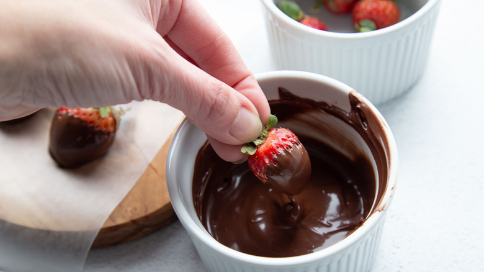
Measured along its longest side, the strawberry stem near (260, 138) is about nineteen millimetres.
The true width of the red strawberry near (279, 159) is twenty-eight millimetres.
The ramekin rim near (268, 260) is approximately seventy-nine millimetres in width.
